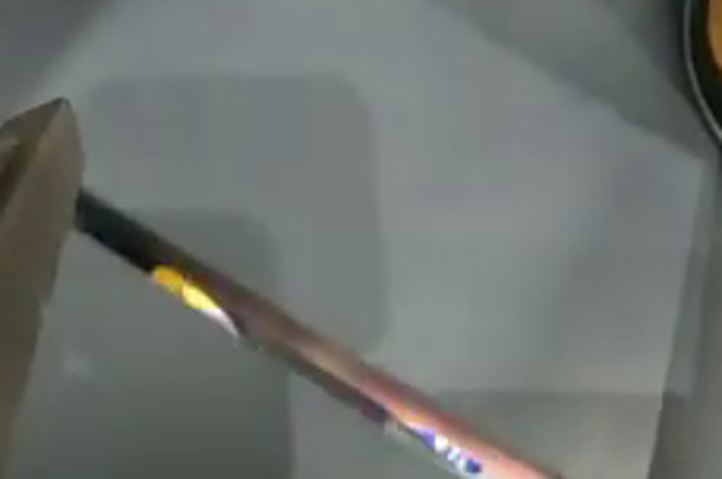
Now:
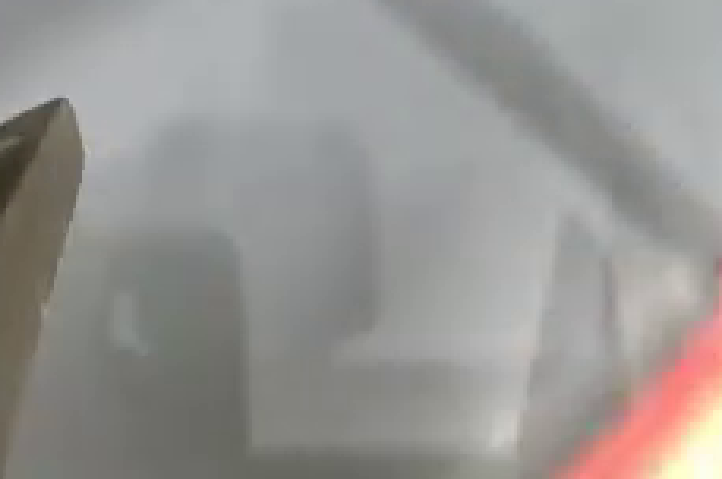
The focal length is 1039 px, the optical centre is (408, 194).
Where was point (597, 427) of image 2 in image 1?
out of view
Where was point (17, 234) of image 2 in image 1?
on the gripper
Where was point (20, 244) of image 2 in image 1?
on the gripper
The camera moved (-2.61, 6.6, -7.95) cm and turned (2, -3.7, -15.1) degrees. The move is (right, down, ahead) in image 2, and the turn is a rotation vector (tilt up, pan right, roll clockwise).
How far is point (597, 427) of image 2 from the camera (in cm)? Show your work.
Match in image 1: out of view, so can't triangulate
Estimated depth ~ 19.5 cm
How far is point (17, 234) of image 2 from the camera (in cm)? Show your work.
Match in image 1: it moves with the camera, so can't triangulate
Estimated depth ~ 10.5 cm
